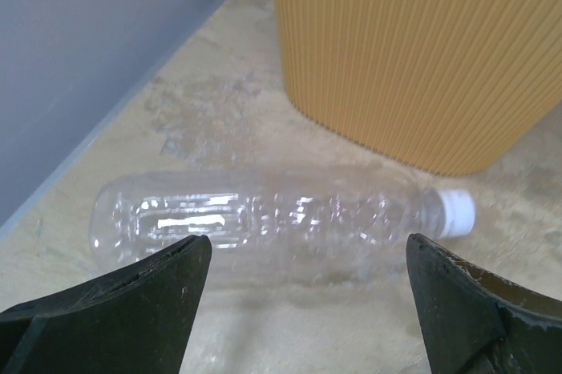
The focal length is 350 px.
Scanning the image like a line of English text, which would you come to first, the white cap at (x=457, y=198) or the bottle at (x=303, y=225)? the bottle
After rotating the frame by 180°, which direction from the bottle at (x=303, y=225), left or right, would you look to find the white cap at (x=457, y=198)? left
